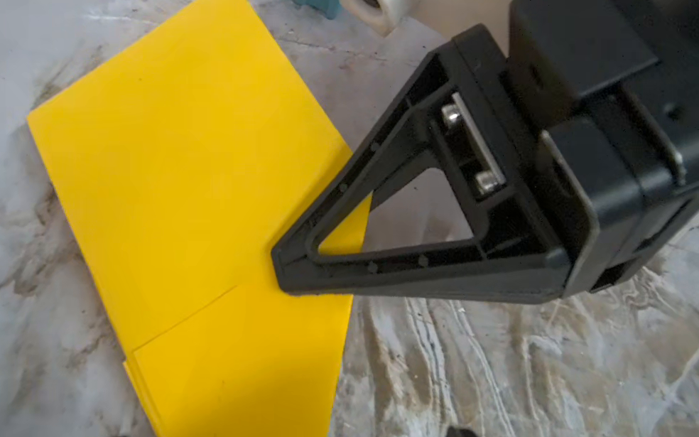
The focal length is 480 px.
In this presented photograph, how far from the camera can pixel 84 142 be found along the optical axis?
6.88 inches

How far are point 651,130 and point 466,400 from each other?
13.0cm

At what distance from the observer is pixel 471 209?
0.447 feet

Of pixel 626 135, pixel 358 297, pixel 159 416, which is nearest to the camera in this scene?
pixel 626 135

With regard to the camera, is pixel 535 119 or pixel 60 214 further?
pixel 60 214

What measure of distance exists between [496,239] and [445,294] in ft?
0.076

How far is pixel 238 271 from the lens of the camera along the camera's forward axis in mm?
158

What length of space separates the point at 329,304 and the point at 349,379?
0.043m

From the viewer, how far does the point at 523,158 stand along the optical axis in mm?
122

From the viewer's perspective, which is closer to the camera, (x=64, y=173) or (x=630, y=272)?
(x=630, y=272)

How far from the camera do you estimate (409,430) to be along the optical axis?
183 mm

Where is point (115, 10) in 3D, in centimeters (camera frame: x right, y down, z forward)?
(-12.9, -10.6, 24.4)

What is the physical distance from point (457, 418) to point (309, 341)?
7.2 centimetres

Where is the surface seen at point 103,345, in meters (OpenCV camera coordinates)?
(-0.090, 0.043, 0.166)

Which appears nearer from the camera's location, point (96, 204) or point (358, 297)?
point (96, 204)

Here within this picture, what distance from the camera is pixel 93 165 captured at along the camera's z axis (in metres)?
0.171

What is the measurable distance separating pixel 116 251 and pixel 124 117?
1.99 inches

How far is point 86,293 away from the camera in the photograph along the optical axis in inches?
6.79

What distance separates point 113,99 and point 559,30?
0.157 m

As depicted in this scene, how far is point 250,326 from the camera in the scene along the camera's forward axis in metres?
0.154

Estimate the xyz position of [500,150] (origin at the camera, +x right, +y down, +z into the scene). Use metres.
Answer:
(0.036, -0.016, 0.123)

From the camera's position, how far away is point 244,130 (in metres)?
0.170

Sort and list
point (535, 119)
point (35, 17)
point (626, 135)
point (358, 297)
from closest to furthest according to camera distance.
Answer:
point (626, 135), point (535, 119), point (358, 297), point (35, 17)
